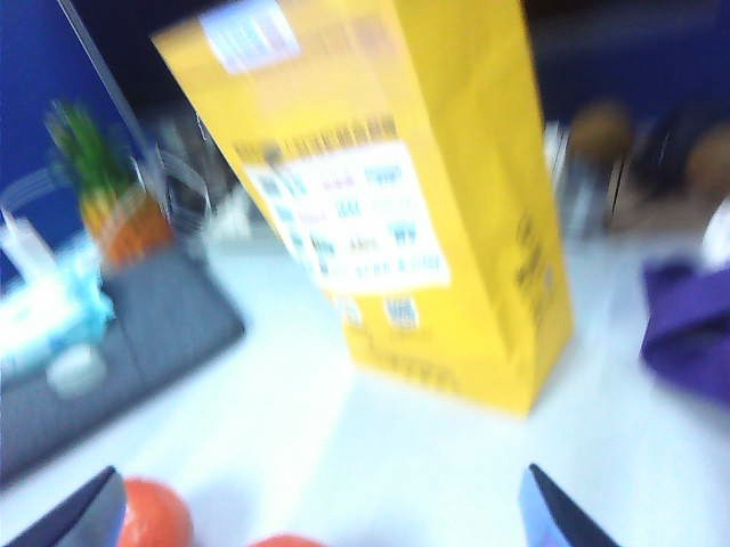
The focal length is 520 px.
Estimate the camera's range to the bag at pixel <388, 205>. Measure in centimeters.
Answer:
It's 27.3 cm away.
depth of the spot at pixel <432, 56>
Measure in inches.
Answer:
8.9 in, roughly.
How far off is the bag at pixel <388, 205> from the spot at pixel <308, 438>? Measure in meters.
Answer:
approx 0.199 m
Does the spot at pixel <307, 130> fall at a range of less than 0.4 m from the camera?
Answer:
yep
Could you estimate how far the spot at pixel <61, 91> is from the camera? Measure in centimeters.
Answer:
I'd estimate 80.0 cm.
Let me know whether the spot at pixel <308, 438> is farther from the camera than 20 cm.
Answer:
yep
